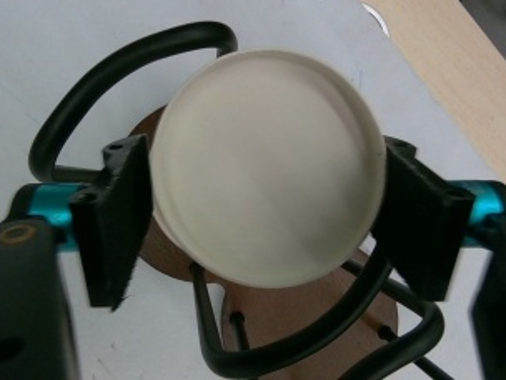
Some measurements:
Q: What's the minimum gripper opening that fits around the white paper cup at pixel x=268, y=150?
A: I'd put it at 2.4 inches.
